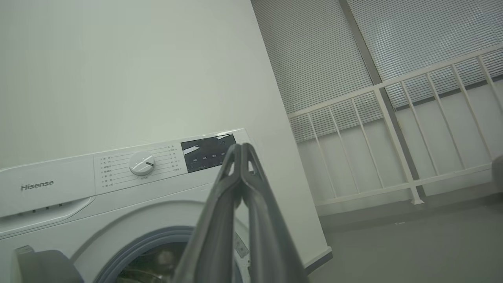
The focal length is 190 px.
**Question:** Measure how far the control dial at (142, 162) and the white railing at (411, 183) are from each other. Measure in centimeters.
**Answer:** 201.2 cm

**Question:** Report the depth value at the white railing. Measure in centimeters.
**Answer:** 158.7 cm

**Question:** Looking at the picture, what's the actual width of the control dial, in centimeters?
**Answer:** 5.5 cm

